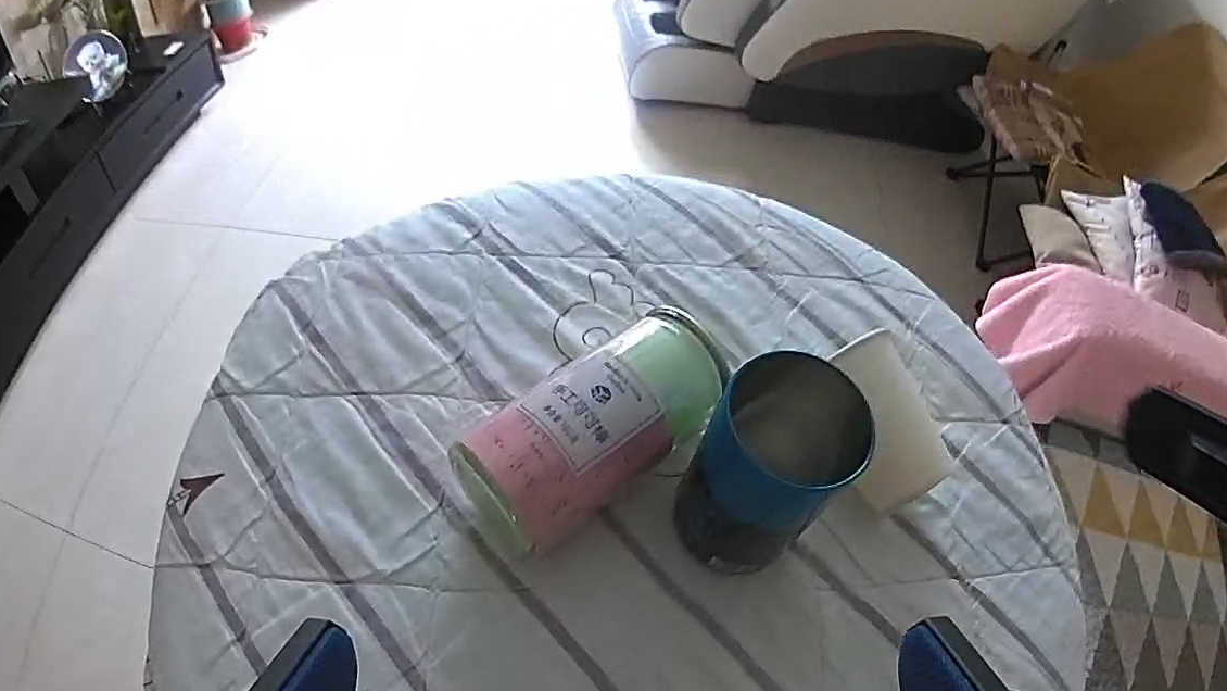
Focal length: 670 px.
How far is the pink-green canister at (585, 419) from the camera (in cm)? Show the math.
Real size ~ 6.2 cm
Edge pixels: (553, 371), (628, 483)
Apparent size = sqrt((628 - 553)**2 + (483 - 371)**2) = 135 px
Depth = focal length * real size / apparent size = 670 * 6.2 / 135 = 30.8 cm
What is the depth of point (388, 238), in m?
0.411
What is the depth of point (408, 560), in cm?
31.5
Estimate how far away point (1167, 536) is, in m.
0.774
